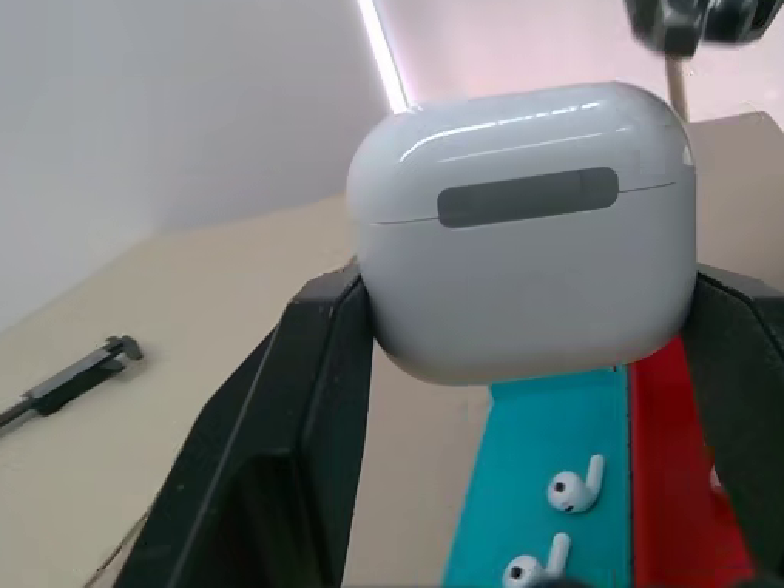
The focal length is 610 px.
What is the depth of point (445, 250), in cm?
8.4
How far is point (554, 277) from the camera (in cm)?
8.8
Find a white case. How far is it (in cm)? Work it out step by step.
Location: (503, 275)
Endpoints: (358, 259), (695, 211)
Size in pixels = √((695 − 358)² + (259 − 211)²) = 340 px
True size ≈ 4.9 cm
Distance = focal length × true size / size in pixels = 610 × 4.9 / 340 = 8.8 cm
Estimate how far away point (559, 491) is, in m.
0.233
